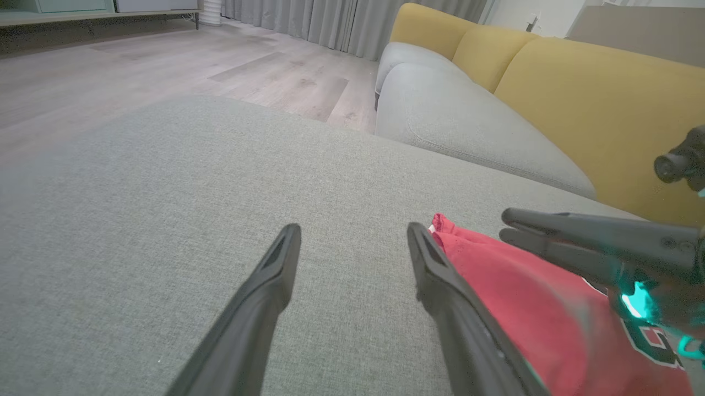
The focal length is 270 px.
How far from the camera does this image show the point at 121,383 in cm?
13.7

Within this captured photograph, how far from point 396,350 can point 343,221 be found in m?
0.120

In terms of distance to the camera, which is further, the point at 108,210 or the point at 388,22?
the point at 388,22

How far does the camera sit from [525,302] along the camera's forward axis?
0.187 metres

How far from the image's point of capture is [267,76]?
1.818 meters

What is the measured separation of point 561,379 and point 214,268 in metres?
0.235

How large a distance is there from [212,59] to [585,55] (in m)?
2.070

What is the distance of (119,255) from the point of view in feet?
0.608

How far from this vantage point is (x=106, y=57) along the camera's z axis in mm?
1427

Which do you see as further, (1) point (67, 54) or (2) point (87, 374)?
(1) point (67, 54)

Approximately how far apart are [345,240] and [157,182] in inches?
7.21

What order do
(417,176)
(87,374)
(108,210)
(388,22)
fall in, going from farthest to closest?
(388,22)
(417,176)
(108,210)
(87,374)

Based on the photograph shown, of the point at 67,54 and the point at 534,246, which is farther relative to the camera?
the point at 67,54

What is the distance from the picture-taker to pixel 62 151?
10.24 inches

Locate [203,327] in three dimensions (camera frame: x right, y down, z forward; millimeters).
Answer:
(-93, 74, 166)

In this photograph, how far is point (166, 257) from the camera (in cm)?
19.2

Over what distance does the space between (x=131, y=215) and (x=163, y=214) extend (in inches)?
0.93

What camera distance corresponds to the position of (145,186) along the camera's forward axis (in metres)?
0.239

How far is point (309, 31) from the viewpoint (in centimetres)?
328.1

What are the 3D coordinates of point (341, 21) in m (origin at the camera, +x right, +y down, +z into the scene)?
(-0.133, -2.276, 3.183)

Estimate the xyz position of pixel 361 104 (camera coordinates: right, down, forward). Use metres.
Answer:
(0.063, -0.721, 1.827)

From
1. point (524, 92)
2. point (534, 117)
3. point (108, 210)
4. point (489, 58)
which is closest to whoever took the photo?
point (108, 210)

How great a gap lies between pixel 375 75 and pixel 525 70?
1682 mm
